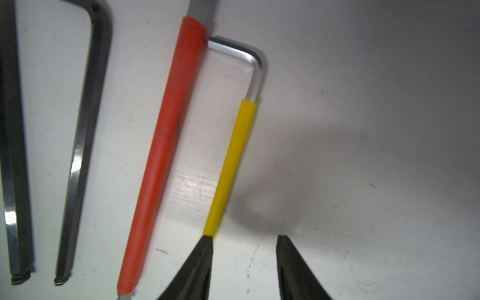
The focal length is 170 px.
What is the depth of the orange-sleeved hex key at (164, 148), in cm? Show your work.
Physical span ≈ 1.4 cm
Edges: (151, 145), (174, 151)
Span in the image = sqrt((174 - 151)^2 + (151 - 145)^2) = 24 px
Distance from the camera = focal length * physical span / span in the image = 170 * 1.4 / 24 = 9.9 cm
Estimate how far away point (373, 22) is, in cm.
9.3
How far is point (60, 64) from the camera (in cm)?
11.3
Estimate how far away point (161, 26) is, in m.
0.10
